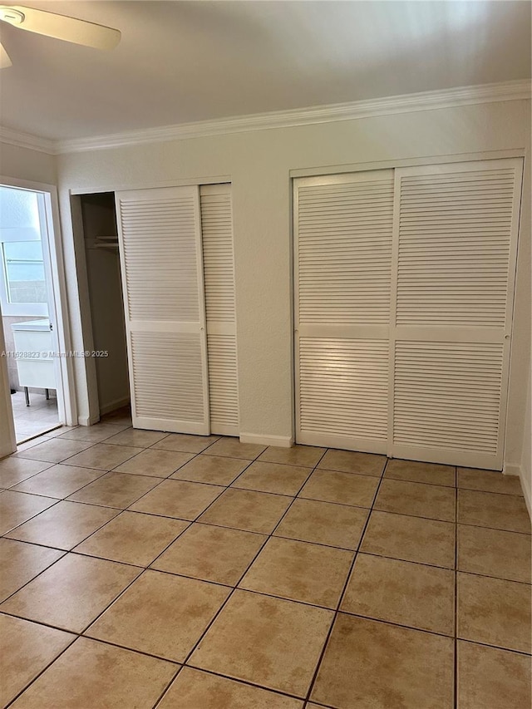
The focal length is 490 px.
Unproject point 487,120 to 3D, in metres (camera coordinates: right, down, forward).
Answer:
(1.34, -1.42, 2.95)

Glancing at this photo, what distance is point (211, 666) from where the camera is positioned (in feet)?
5.75

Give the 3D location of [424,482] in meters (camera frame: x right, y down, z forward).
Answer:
(1.03, 0.83, 3.15)

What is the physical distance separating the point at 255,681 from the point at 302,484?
1.52 metres

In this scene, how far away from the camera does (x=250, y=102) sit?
3117 mm

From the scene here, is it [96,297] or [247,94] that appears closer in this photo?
[247,94]

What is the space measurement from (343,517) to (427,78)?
2.53 metres

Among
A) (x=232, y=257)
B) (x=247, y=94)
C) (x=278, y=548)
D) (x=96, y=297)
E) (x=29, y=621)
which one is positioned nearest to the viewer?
(x=29, y=621)

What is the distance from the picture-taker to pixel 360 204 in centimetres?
337

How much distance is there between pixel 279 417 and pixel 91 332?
195 centimetres

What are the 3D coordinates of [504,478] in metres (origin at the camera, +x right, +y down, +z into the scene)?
(1.56, 0.81, 3.19)

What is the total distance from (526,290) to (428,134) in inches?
45.9

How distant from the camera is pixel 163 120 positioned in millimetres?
3471

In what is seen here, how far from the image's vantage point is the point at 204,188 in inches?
147

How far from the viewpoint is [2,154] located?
141 inches

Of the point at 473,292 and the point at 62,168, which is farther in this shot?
the point at 62,168

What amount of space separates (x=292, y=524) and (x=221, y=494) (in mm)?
571

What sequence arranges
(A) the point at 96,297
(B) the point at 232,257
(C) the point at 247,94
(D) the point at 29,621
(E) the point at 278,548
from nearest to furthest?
1. (D) the point at 29,621
2. (E) the point at 278,548
3. (C) the point at 247,94
4. (B) the point at 232,257
5. (A) the point at 96,297

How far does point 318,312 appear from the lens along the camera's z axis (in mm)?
3609

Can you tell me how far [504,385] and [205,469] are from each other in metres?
2.09

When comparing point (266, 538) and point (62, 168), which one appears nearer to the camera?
point (266, 538)

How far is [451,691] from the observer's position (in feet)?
5.34

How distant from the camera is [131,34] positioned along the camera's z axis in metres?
2.19
